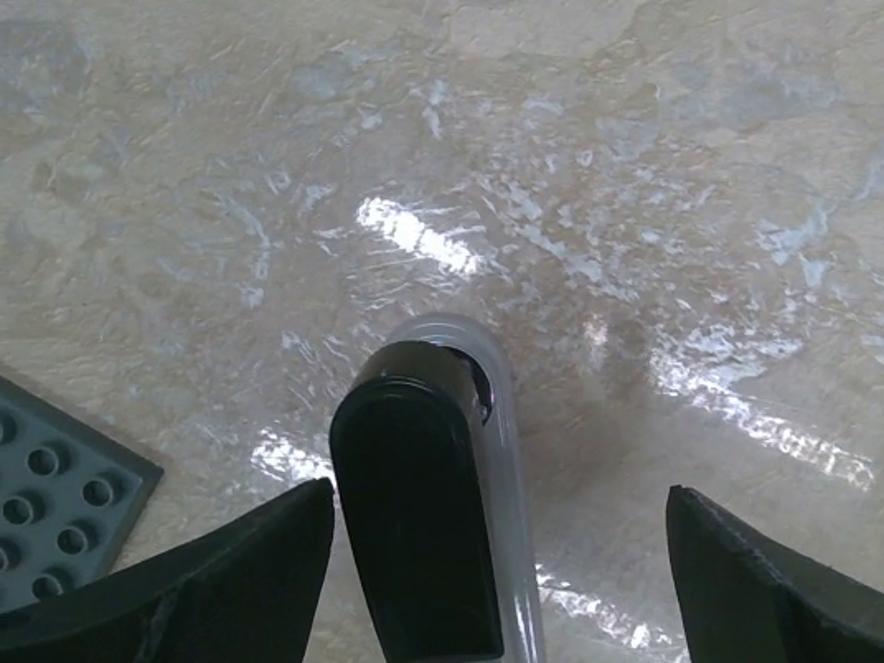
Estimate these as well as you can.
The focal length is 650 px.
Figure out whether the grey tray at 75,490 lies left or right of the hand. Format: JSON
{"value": "left"}

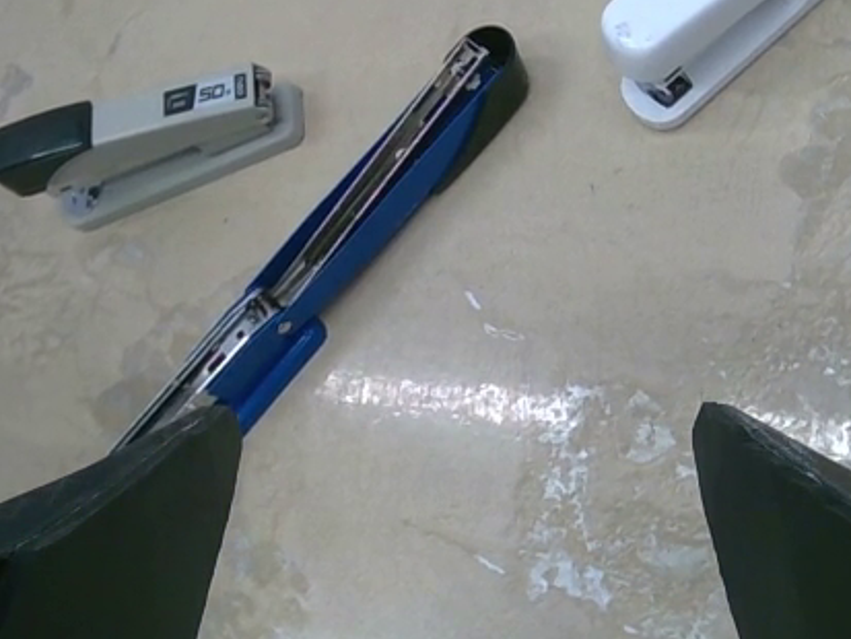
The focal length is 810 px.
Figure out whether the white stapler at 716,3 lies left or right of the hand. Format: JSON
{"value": "right"}

